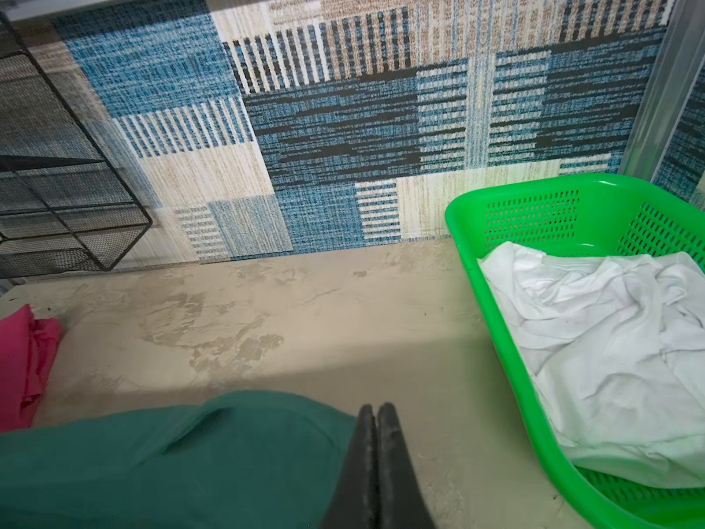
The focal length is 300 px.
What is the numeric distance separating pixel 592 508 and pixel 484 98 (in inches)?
16.81

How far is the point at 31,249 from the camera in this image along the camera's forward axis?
24.50 inches

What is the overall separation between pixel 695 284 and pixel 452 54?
36.8cm

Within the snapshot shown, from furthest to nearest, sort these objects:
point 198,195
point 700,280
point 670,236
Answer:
point 198,195, point 670,236, point 700,280

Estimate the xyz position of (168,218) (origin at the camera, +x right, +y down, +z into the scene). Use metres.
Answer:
(-0.339, -0.081, 0.582)

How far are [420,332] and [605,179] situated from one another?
32.2 centimetres

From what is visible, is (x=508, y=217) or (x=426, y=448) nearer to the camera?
(x=426, y=448)

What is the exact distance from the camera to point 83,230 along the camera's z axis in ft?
1.963

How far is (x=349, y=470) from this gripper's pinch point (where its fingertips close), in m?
0.027

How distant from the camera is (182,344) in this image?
44.5 cm

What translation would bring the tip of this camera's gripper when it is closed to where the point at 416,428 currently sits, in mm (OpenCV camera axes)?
(58, 103, 199)

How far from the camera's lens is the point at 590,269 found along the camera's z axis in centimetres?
33.2

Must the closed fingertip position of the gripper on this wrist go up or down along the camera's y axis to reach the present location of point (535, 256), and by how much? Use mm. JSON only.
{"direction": "up", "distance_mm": 60}

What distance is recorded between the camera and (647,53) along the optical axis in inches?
13.52

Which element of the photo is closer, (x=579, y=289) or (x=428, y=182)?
(x=579, y=289)

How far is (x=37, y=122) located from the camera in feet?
1.638

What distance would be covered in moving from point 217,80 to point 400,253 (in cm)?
36.1

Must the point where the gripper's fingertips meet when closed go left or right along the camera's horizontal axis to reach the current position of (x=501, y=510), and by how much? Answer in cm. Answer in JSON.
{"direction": "right", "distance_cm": 11.4}

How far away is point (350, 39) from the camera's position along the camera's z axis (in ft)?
1.262

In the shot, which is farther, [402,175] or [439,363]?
[402,175]

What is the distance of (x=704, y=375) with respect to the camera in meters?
0.226

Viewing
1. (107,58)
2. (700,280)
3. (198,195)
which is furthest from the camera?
(198,195)

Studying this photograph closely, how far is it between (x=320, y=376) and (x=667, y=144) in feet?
1.774

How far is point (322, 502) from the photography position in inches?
9.76

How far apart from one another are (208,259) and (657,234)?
72.1 cm

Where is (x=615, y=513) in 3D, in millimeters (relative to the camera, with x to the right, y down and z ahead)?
(140, 123, 147)

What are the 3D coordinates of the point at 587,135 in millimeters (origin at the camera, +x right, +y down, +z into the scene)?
(346, -178, 408)
